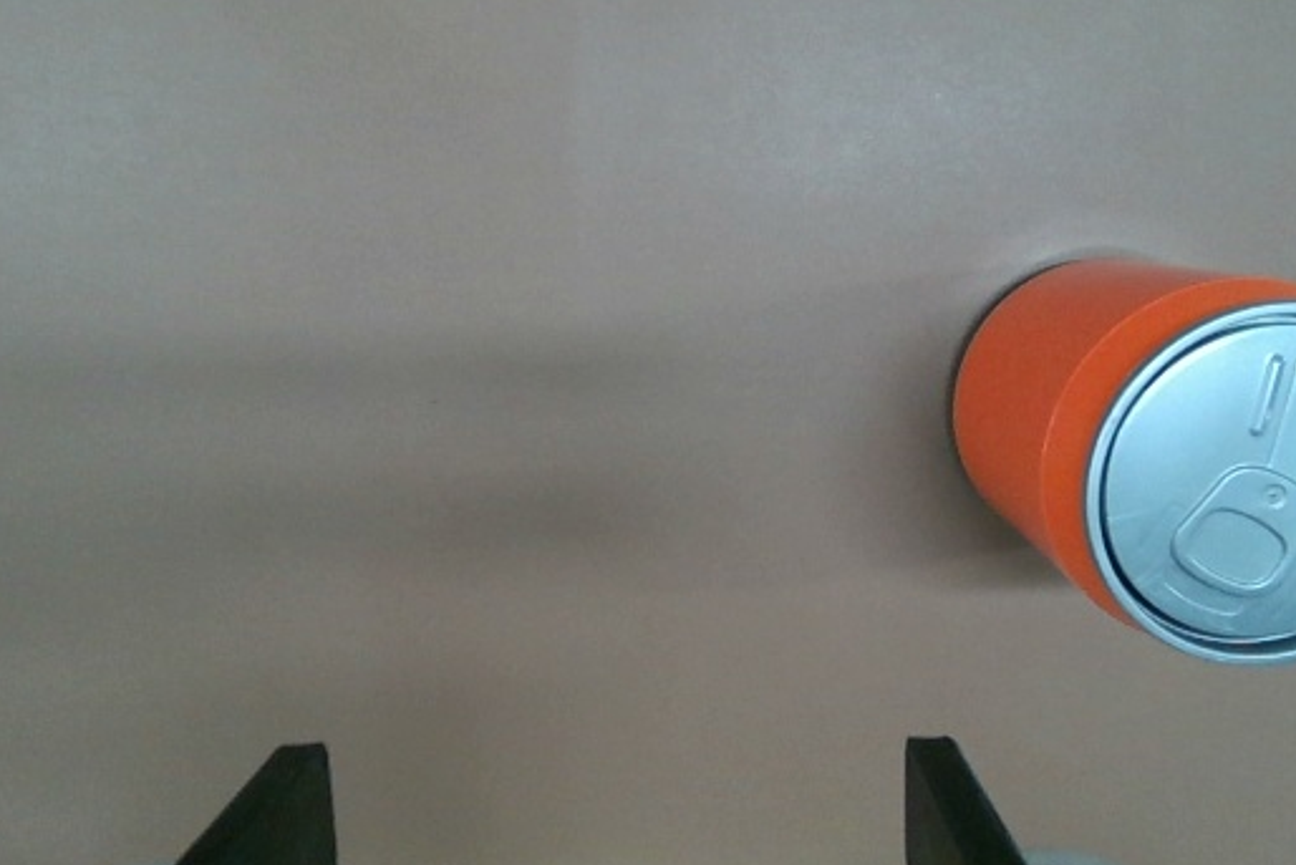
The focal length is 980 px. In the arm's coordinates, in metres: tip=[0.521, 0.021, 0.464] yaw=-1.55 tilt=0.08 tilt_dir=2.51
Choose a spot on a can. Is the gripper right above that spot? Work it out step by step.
Can: at (1224, 447)
Spot straight below the gripper: (694, 363)
Gap right in the image ≈ 0.235 m
Gap up in the image ≈ -0.011 m
Image right, in the arm's axes = (cos(yaw), sin(yaw)) = (cos(-1.55), sin(-1.55)) = (0.021, -1.000)
Image up, in the arm's axes = (-sin(yaw), cos(yaw)) = (1.000, 0.021)
Move = gap right × image right + gap up × image up = 0.235 × (0.021, -1.000) + (-0.011) × (1.000, 0.021) = (-0.006, -0.235) m
Target = tip + move = (0.521, 0.021) + (-0.006, -0.235) = (0.515, -0.214) m
Length of the move = √((-0.006)² + (-0.235)²) = 0.235 m
Lined up (within 0.02 m)? 0.235 ≥ 0.02, so no
